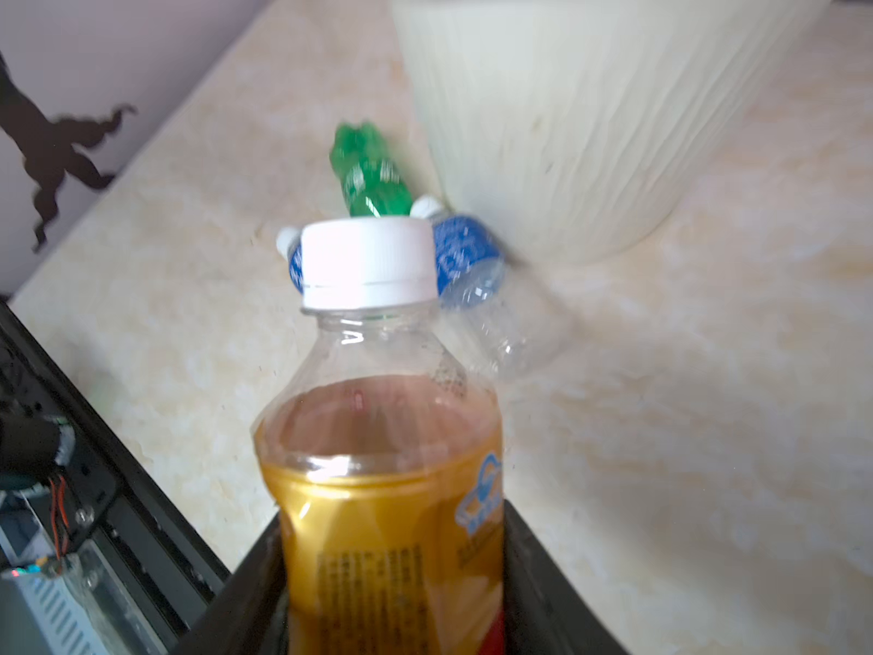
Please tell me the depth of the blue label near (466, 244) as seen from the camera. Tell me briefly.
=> Approximately 27.8 centimetres.
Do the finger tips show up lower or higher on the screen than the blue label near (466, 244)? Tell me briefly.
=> In the frame, the finger tips appear lower than the blue label near (466, 244).
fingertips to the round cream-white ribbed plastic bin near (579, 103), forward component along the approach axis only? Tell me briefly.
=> Estimated 13.4 centimetres.
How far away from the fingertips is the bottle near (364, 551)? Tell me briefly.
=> Approximately 3.1 centimetres.
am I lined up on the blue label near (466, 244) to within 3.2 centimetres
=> nope
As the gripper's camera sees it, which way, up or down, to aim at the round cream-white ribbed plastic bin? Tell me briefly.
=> In the picture, up.
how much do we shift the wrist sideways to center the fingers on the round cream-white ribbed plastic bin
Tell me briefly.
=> Should be 9.0 centimetres right.
